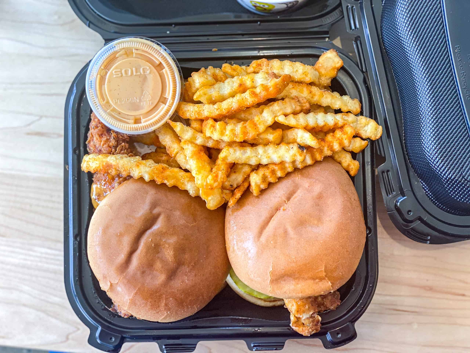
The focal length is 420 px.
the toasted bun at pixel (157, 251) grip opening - 100 millimeters
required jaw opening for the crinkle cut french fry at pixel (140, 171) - 14 millimeters
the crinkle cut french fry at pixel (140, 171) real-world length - 81 millimeters
